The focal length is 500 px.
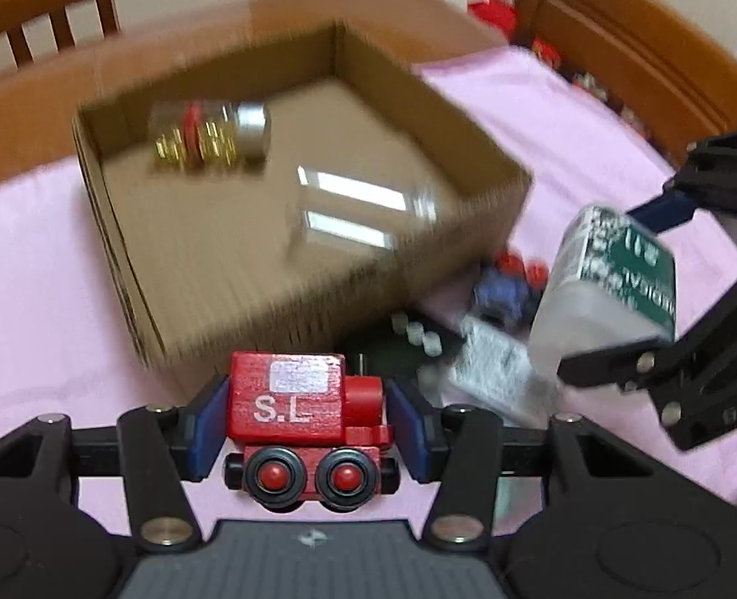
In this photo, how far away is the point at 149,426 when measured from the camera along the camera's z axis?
0.090 meters

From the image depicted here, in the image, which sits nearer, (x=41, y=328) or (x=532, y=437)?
(x=532, y=437)

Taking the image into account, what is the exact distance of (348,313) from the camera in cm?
27.7

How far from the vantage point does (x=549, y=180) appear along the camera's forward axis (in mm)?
405

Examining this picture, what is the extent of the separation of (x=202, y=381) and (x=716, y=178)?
27.3 cm

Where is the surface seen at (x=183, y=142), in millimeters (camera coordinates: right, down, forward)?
(-139, -119, 343)

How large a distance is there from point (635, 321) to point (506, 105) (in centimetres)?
34.8

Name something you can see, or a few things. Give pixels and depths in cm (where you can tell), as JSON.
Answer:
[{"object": "clear bottle", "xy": [358, 213]}, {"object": "pink cloth", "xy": [0, 286], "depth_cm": 29.8}, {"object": "cardboard box", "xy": [477, 140], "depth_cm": 32.1}, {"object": "red wooden toy train", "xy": [305, 406], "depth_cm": 13.3}]

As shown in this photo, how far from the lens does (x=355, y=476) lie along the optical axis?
0.124m

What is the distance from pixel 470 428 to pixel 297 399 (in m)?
0.054

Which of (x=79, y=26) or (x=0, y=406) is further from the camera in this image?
(x=79, y=26)

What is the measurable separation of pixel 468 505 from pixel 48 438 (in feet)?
0.250

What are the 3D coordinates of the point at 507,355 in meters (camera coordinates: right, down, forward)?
(0.088, 0.036, 0.304)

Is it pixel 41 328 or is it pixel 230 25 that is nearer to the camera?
pixel 41 328

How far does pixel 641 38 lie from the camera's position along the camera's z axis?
48.8cm

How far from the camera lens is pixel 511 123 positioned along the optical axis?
44.1 cm

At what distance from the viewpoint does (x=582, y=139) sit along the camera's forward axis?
442 millimetres

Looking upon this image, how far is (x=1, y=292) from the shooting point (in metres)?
0.296
